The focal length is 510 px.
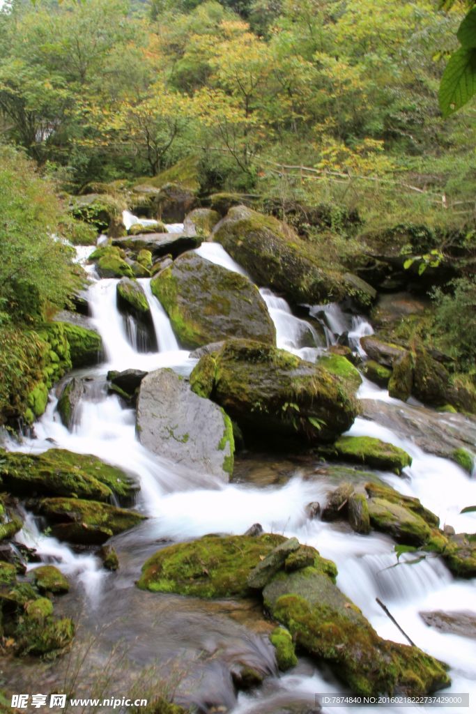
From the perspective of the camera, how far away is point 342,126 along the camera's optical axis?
17.6m

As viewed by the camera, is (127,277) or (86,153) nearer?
(127,277)

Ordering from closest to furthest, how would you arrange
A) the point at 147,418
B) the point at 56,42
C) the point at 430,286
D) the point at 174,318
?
the point at 147,418 < the point at 174,318 < the point at 430,286 < the point at 56,42

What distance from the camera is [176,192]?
16.3 m

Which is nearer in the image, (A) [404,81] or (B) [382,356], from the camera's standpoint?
(B) [382,356]

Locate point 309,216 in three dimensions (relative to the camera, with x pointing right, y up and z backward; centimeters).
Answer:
(206, 407, -1465)

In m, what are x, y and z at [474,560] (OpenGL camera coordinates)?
(2.37, -2.04, -5.06)

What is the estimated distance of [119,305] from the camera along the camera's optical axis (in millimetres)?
9914

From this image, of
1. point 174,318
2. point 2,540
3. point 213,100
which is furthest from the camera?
point 213,100

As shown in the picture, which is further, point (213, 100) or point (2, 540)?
point (213, 100)

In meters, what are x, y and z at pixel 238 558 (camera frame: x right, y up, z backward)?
(0.01, -1.76, -4.42)

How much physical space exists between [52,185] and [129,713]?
8566 millimetres

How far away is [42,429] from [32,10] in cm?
2284

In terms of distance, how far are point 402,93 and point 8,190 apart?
13.8m

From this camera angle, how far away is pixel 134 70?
64.2 ft

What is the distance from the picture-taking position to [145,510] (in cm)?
568

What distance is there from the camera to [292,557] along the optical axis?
13.6 feet

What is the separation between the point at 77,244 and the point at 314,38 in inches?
459

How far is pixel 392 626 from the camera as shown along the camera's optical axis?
14.1 ft

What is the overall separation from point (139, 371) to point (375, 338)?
600 centimetres

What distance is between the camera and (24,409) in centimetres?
617

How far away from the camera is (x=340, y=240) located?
44.4ft

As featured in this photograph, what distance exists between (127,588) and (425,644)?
2.50 metres
